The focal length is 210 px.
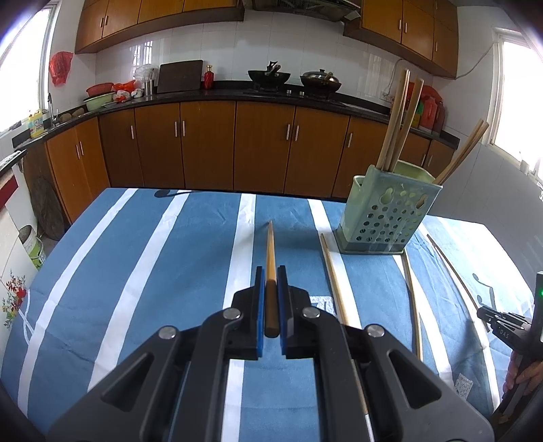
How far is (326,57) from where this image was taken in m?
1.326

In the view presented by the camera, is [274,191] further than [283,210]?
Yes

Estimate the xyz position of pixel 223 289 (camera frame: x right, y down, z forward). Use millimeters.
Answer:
(-54, 77, 227)

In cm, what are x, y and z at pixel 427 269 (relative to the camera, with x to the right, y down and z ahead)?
(27.1, 8.2, 27.9)

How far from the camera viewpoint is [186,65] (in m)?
1.284

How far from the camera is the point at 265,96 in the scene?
1116 mm

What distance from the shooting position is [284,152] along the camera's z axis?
4.363 ft

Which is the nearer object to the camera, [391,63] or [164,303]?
[164,303]

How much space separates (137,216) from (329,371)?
362mm

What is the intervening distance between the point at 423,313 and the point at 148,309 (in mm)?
348

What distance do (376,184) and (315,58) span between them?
1.756 metres

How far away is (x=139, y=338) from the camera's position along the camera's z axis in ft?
0.517

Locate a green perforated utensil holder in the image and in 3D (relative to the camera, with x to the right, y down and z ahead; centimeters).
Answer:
[389, 211], at (15.8, -1.4, 24.7)

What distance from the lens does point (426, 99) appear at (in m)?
1.212

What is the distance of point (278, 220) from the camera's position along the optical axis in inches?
13.46

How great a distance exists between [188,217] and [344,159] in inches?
51.25

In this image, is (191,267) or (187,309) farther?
(191,267)

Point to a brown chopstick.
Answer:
[270,252]

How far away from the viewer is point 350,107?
1336 millimetres
